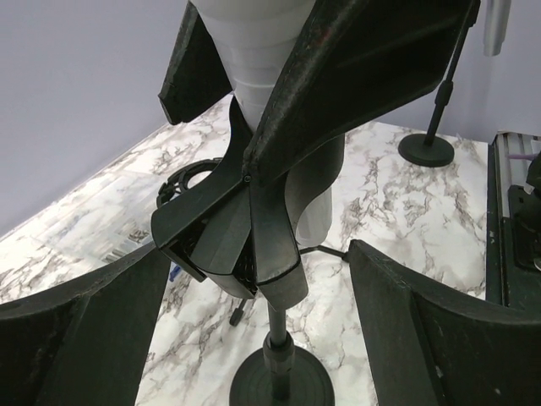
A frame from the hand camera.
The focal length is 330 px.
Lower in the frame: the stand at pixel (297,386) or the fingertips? The stand at pixel (297,386) is lower in the frame.
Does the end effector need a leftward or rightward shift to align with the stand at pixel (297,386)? For the stand at pixel (297,386), it's right.
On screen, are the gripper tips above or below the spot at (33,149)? In the picture, the gripper tips are below the spot at (33,149).
